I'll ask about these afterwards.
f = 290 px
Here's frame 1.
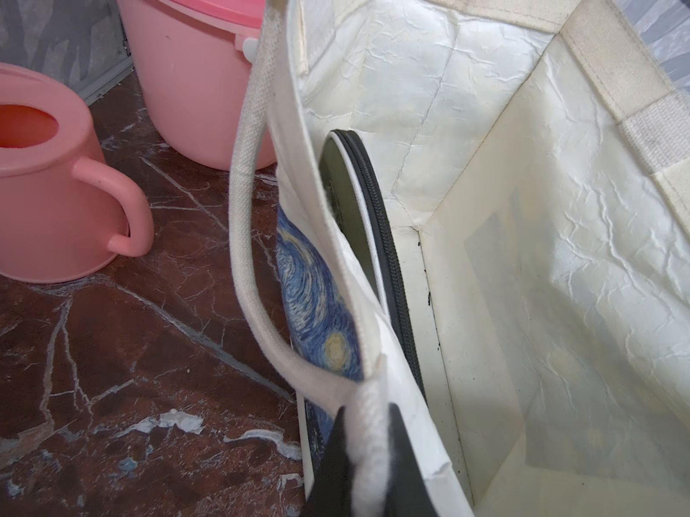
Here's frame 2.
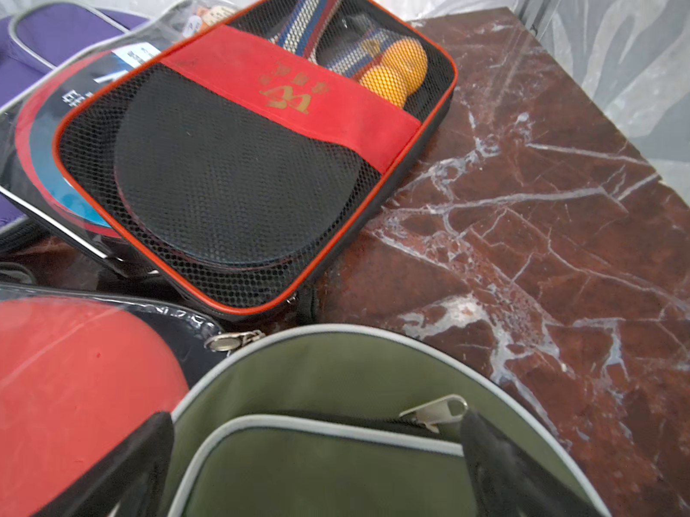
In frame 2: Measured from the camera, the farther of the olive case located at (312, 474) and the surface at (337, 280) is the surface at (337, 280).
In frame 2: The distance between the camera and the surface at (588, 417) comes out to 6.4 in.
